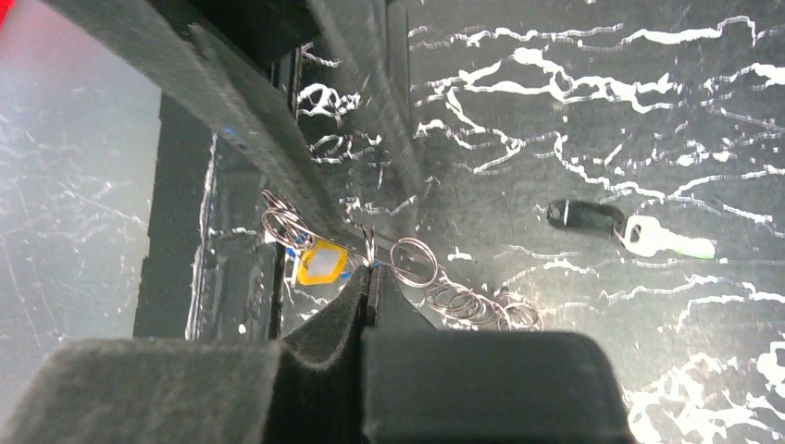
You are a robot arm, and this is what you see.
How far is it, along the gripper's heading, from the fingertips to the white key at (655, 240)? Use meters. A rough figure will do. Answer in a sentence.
Along the gripper's pointing direction, the white key at (655, 240) lies ahead of the fingertips by 0.07 meters.
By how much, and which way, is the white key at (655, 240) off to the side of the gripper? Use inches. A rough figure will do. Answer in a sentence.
The left/right displacement of the white key at (655, 240) relative to the tool tip is 7 inches right.
